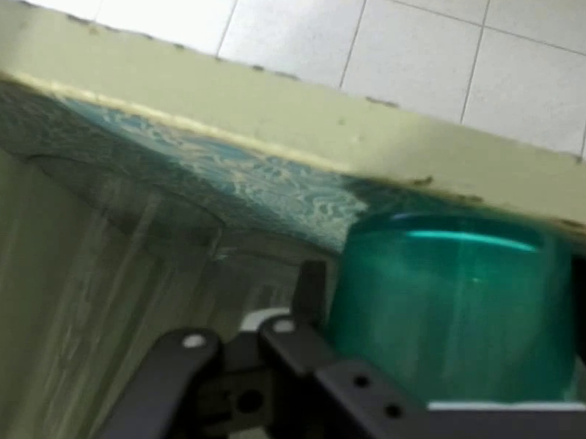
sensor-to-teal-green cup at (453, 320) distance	0.117 m
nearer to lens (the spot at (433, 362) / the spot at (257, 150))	The spot at (433, 362)
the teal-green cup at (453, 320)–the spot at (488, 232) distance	0.026 m
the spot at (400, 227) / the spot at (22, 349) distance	0.188 m
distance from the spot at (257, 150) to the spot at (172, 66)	0.030 m
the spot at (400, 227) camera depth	0.132 m
